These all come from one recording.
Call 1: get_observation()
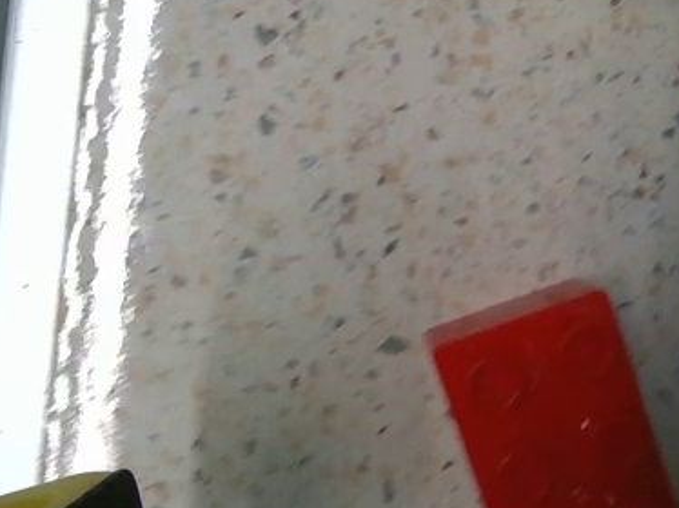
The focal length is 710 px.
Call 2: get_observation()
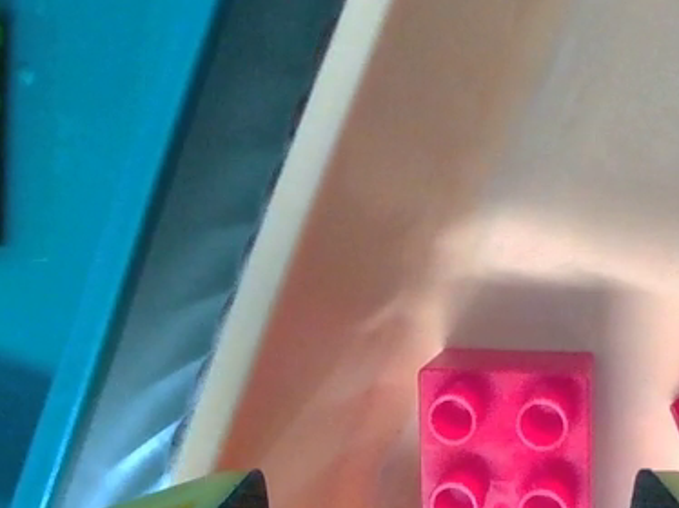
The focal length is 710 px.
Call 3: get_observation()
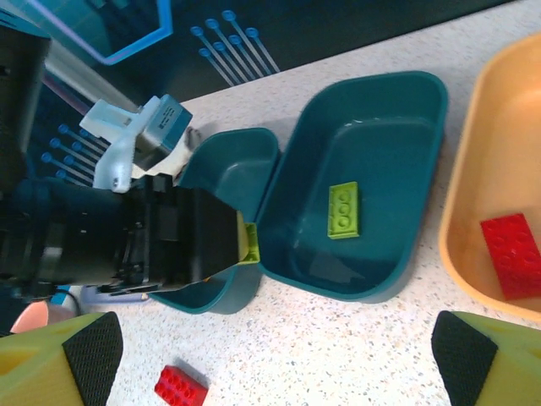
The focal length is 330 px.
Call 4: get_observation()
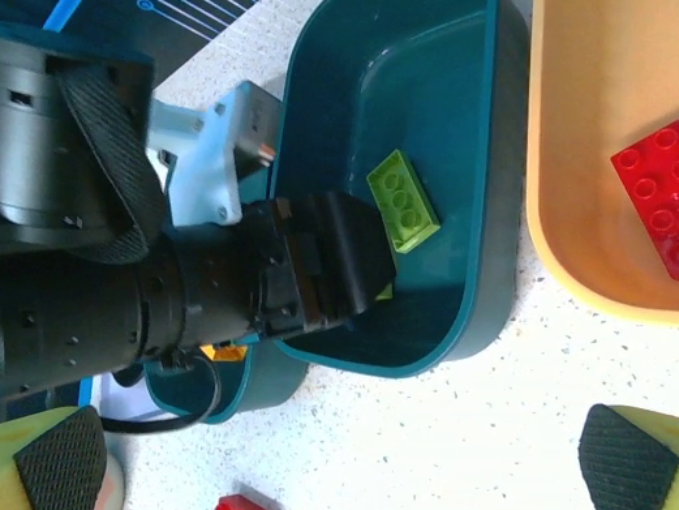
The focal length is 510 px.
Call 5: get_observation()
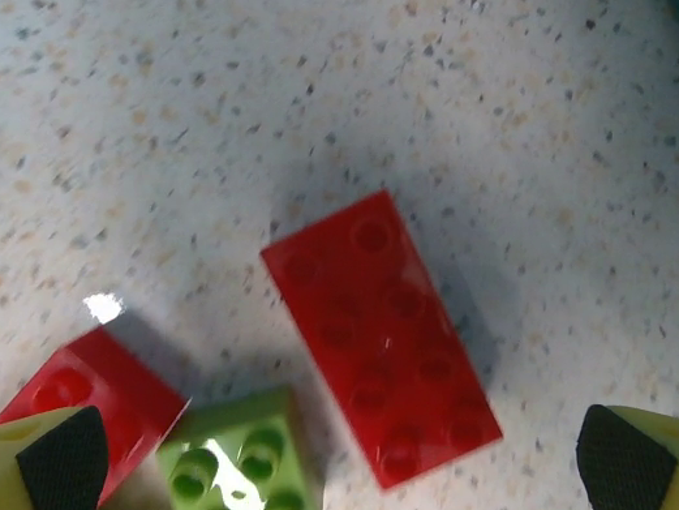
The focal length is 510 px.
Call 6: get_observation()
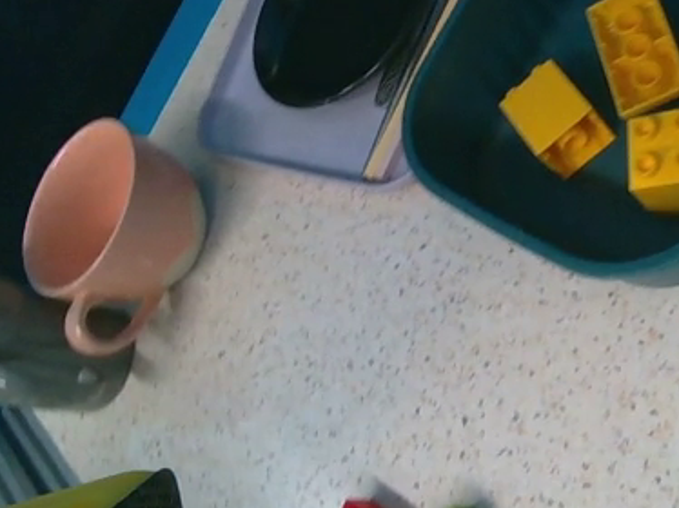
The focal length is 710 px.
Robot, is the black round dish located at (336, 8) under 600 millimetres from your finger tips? yes
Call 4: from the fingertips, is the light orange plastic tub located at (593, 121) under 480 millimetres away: yes
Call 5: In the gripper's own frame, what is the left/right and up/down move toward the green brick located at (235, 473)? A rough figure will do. Needs 24 millimetres left and 27 millimetres down to point at the green brick located at (235, 473).
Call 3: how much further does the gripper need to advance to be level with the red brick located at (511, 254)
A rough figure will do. Around 147 millimetres to go.
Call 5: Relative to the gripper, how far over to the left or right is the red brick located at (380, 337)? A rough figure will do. About 9 millimetres right.
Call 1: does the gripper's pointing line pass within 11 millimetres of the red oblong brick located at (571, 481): no
